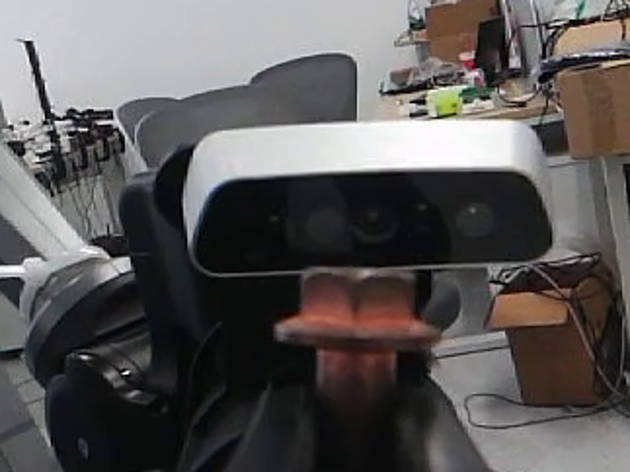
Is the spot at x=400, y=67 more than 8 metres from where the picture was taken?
No.

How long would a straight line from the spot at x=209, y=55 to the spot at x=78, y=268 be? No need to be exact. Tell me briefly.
About 3.3 metres, straight-line.

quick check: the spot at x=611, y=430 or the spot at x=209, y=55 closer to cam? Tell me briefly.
Closer: the spot at x=611, y=430

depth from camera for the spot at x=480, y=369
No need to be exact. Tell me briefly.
2.6 metres.

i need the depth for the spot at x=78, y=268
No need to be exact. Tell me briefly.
The camera is 0.4 metres from the spot at x=78, y=268.

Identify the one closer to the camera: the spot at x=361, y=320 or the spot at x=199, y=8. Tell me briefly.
The spot at x=361, y=320 is closer.

